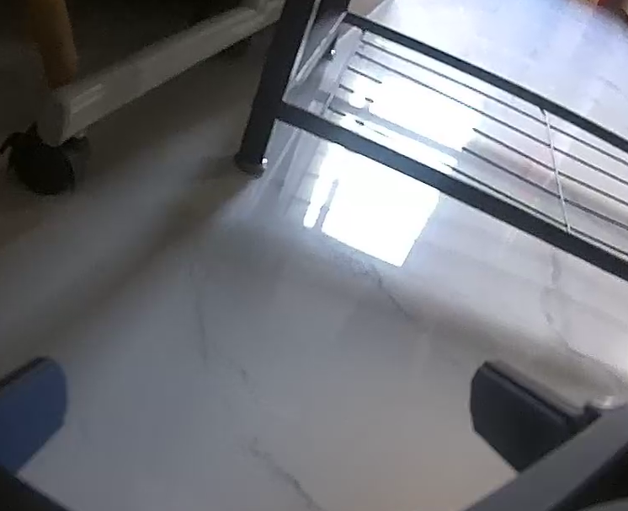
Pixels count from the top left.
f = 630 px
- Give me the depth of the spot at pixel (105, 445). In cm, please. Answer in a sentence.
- Seen from the camera, the spot at pixel (105, 445) lies at a depth of 25.1 cm.
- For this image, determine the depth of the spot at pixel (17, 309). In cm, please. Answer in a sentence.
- The estimated depth of the spot at pixel (17, 309) from the camera is 28.5 cm.
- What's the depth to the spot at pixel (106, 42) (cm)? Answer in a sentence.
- Along the camera's viewing axis, the spot at pixel (106, 42) is 51.6 cm out.
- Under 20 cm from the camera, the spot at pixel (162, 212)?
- No
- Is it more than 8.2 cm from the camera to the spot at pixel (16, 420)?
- Yes
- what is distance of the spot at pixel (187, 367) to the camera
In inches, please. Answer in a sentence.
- The range from the camera to the spot at pixel (187, 367) is 11.8 in.
